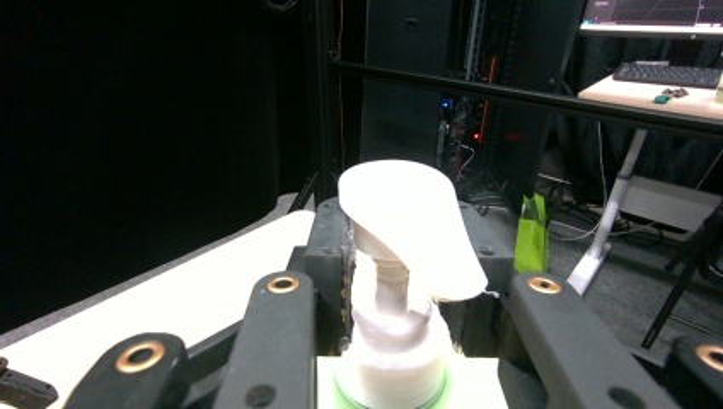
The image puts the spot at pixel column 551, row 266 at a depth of 1.51 m.
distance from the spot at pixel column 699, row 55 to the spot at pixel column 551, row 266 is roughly 0.86 m
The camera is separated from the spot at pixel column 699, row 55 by 1.19 m.
